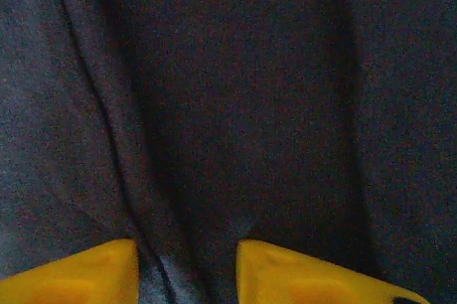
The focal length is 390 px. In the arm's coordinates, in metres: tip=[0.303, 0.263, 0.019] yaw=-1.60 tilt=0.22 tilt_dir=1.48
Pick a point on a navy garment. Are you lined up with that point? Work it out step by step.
Navy garment: at (189, 67)
Going straight down, the gripper lands at: (189, 257)
Error right in the picture ~ 0.000 m
Error up in the picture ~ 0.048 m
Picture right, in the arm's axes = (cos(yaw), sin(yaw)) = (cos(-1.60), sin(-1.60)) = (-0.029, -1.000)
Picture up, in the arm's axes = (-sin(yaw), cos(yaw)) = (1.000, -0.029)
Move = error right * picture right + error up * picture up = 0.000 * (-0.029, -1.000) + 0.048 * (1.000, -0.029) = (0.048, -0.001) m
Goal = tip + move = (0.303, 0.263) + (0.048, -0.001) = (0.351, 0.262) m
Distance to move = sqrt(0.048**2 + (-0.001)**2) = 0.048 m
Lined up (within 0.02 m)? 0.048 >= 0.02, so no
